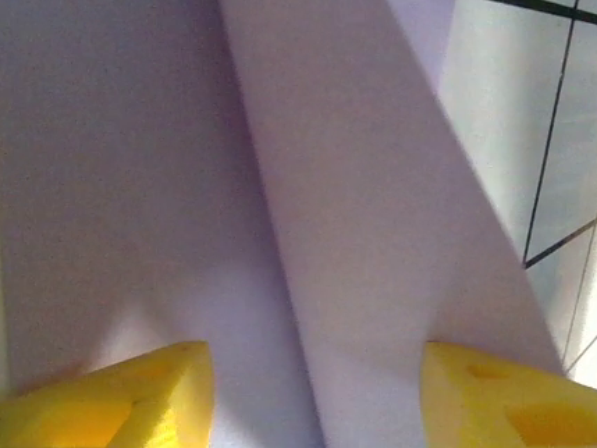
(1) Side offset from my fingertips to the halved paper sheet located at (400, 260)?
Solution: 1.4cm right
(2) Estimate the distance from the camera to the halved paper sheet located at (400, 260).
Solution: 9.1cm
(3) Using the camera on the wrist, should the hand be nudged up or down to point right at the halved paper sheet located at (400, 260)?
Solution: up
